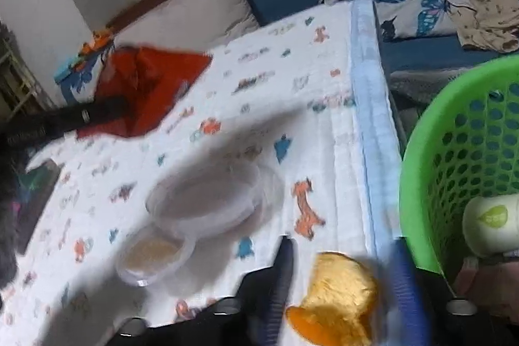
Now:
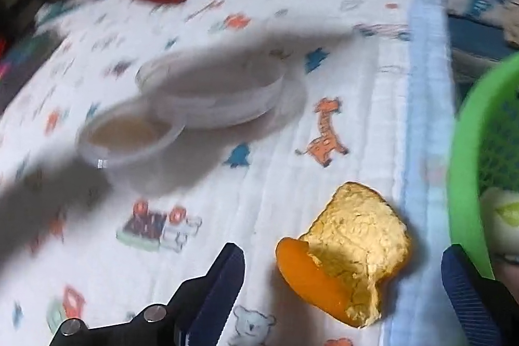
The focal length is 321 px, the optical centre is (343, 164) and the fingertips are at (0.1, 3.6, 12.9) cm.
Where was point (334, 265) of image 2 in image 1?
[329, 314]
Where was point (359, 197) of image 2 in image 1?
[334, 261]
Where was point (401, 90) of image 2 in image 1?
[355, 156]
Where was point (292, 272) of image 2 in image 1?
[302, 329]
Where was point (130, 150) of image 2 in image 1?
[160, 267]
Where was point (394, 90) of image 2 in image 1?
[351, 158]
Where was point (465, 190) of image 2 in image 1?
[416, 227]
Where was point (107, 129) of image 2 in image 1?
[137, 254]
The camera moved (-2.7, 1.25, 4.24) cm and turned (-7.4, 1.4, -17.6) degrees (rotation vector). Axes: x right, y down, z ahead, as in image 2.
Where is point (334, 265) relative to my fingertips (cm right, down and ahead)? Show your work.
Same point in image 1: (329, 314)
Lens distortion: too large to triangulate
Depth by eye: about 11.4 cm
Right of the camera = (x - centre x) * depth / focal length = (334 - 343) * 11.4 / 321 = -0.3 cm
Down from the camera = (y - centre y) * depth / focal length = (265 - 164) * 11.4 / 321 = 3.6 cm
From the fingertips = (right, down, depth) - fingertips = (-0.3, 3.6, 11.4) - (0.1, 3.6, 12.9) = (-0.4, 0.0, -1.5) cm
If I closed now, would that point be between the fingertips? yes
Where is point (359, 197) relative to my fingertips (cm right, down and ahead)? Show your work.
Same point in image 1: (334, 261)
Lens distortion: small
Corrected for the turn = (334, 261) rotated by (7.4, -1.4, 17.6) degrees = (305, 210)
Shift in x = 305 - 359 = -54 px
Pixels from centre = 305 - 343 = -38 px
Depth = (focal length * move right - pixels from centre * move ahead) / shift = (321 * (-2.7) - (-38) * 4.24) / (-54) = (-866.7 - (-161.12)) / (-54) = -705.58 / (-54) = 13.1 cm
Right of the camera = (x - centre x) * depth / focal length = (359 - 343) * 13.1 / 321 = 0.7 cm
Down from the camera = (y - centre y) * depth / focal length = (197 - 164) * 13.1 / 321 = 1.3 cm
From the fingertips = (right, down, depth) - fingertips = (0.7, 1.3, 13.1) - (0.1, 3.6, 12.9) = (0.6, -2.3, 0.2) cm
If I closed now, would that point be between the fingertips? no
